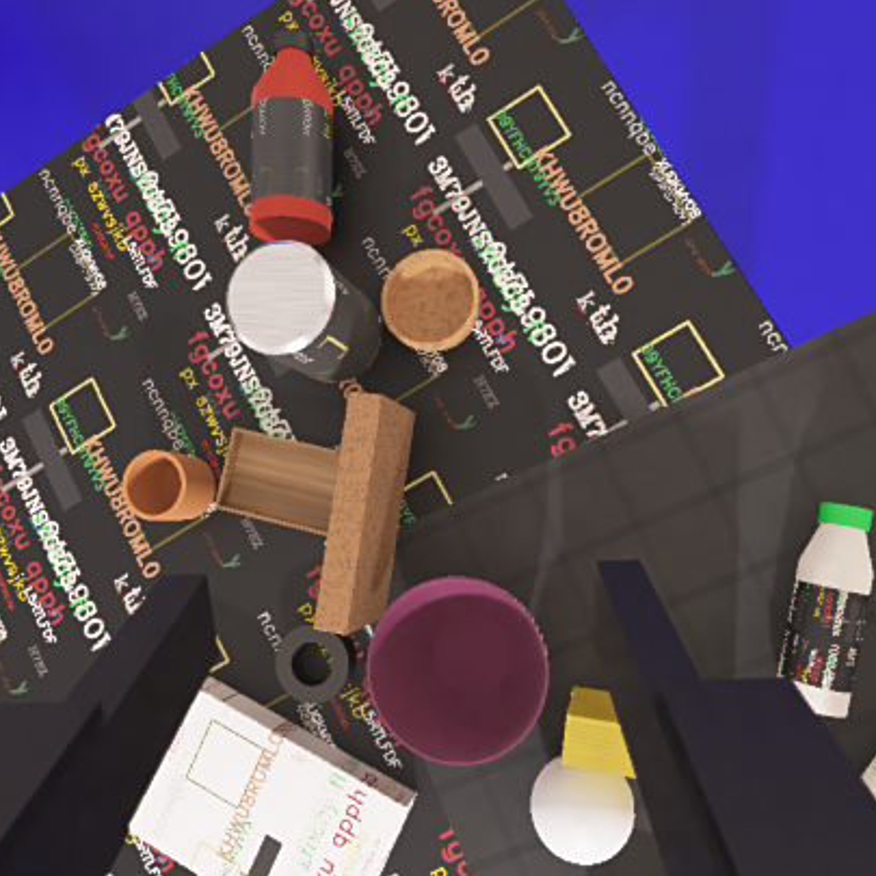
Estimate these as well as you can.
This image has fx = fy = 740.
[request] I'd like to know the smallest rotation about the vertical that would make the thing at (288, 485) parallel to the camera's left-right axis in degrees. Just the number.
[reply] 13
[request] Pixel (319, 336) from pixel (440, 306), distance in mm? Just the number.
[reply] 122
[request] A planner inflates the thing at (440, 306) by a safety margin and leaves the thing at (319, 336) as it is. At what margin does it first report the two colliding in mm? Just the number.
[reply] 7
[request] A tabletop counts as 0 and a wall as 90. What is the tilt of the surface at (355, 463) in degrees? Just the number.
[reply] 0
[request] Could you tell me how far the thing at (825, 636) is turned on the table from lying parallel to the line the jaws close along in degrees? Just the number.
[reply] 76
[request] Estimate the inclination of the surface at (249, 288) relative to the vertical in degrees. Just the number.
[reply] 90
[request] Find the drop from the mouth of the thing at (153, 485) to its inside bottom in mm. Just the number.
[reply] 40
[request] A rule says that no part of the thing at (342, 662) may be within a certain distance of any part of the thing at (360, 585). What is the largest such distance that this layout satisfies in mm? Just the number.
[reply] 17
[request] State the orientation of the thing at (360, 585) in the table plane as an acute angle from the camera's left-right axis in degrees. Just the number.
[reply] 81
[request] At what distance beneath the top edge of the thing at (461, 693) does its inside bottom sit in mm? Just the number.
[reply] 60
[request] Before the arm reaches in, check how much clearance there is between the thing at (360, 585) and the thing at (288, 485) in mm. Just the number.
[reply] 6
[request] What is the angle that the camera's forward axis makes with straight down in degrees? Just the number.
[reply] 14
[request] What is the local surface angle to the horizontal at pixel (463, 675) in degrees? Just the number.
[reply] 0
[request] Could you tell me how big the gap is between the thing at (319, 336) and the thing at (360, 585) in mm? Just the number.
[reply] 33
